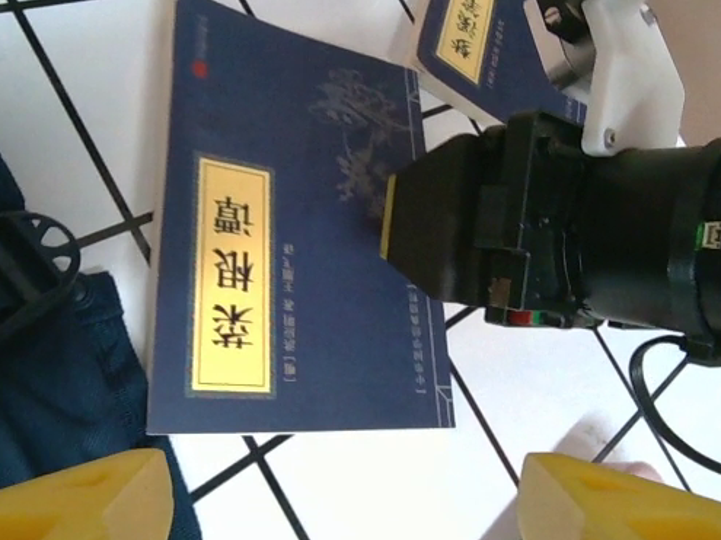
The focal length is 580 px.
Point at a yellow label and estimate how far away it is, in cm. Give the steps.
Pixel: (232, 312)
Endpoints: (230, 163), (230, 392)
Size in pixels = 392 - 163 = 229 px
True size ~ 9.2 cm
Depth = focal length * true size / size in pixels = 580 * 9.2 / 229 = 23.3 cm
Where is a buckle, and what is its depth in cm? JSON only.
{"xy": [6, 268], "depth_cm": 18.0}
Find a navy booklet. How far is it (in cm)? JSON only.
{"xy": [290, 331], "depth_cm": 22.6}
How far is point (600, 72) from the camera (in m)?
0.182
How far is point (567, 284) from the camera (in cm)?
18.5
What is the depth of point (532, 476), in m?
0.088
